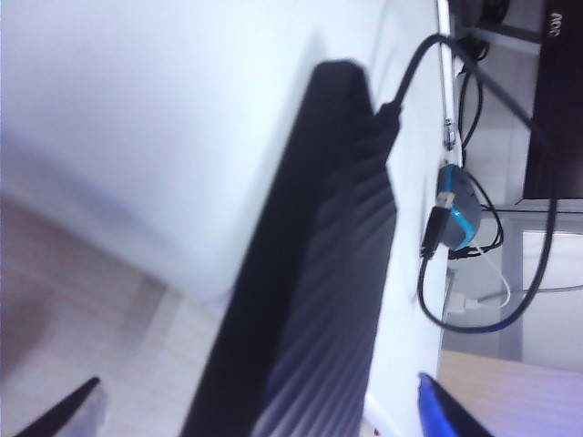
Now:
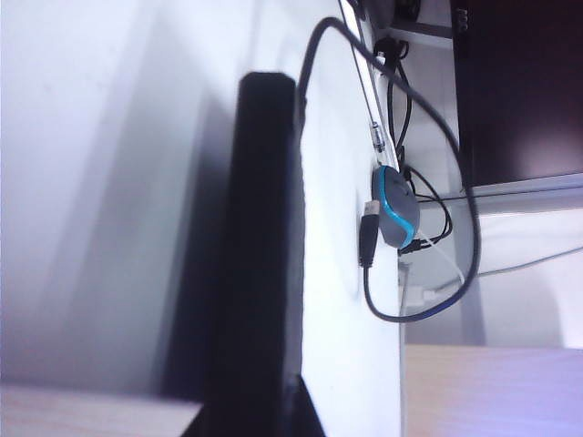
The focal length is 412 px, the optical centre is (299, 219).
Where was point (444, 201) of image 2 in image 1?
[498, 212]
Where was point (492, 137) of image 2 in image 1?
[562, 151]
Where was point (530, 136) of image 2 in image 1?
out of view
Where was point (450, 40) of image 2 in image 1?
[534, 45]
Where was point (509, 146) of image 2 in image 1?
[579, 162]
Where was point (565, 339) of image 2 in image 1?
out of view
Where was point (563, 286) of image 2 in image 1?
out of view
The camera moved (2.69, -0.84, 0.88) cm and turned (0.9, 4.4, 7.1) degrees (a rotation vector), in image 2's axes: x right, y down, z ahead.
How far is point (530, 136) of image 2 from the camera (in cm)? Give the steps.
Match in image 1: out of view, so can't triangulate
Depth by eye ~ 52.4 cm
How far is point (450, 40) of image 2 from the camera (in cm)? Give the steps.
Match in image 1: (534, 45)
Lens distortion: small
Corrected for the turn = (534, 45) rotated by (-0.9, -4.4, -7.1) degrees = (471, 34)
Shift in x = 471 - 450 = 21 px
Pixels from centre = 471 - 299 = 172 px
Depth = (focal length * move right - pixels from centre * move ahead) / shift = (412 * 2.69 - 172 * 0.88) / 21 = (1108.28 - 151.36) / 21 = 956.92 / 21 = 45.6 cm
